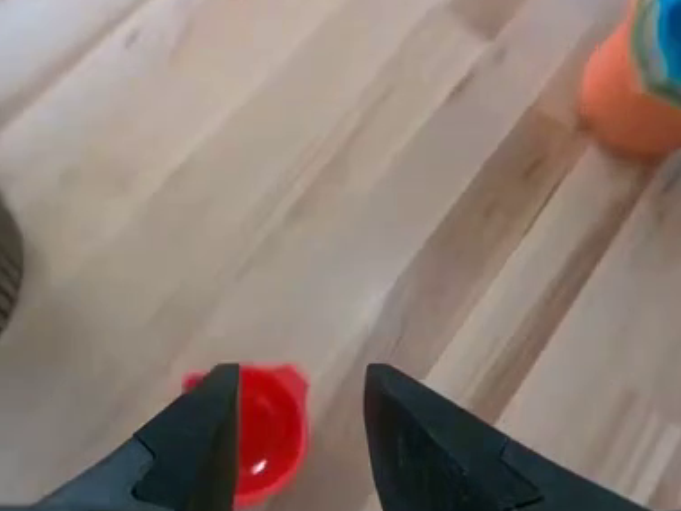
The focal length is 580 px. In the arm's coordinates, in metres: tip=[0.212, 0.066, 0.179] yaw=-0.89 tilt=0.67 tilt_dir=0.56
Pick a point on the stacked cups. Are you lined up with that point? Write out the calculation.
Stacked cups: at (658, 72)
Where the gripper would land if lowered vertically: (241, 446)
Gap right in the image ≈ 0.215 m
Gap up in the image ≈ 0.190 m
Image right, in the arm's axes = (cos(yaw), sin(yaw)) = (cos(-0.89), sin(-0.89)) = (0.629, -0.777)
Image up, in the arm's axes = (-sin(yaw), cos(yaw)) = (0.777, 0.629)
Move = gap right · image right + gap up · image up = 0.215 · (0.629, -0.777) + 0.190 · (0.777, 0.629) = (0.283, -0.048) m
Goal = tip + move = (0.212, 0.066) + (0.283, -0.048) = (0.495, 0.018) m
Length of the move = √(0.283² + (-0.048)²) = 0.287 m
Lined up (within 0.02 m)? 0.287 ≥ 0.02, so no
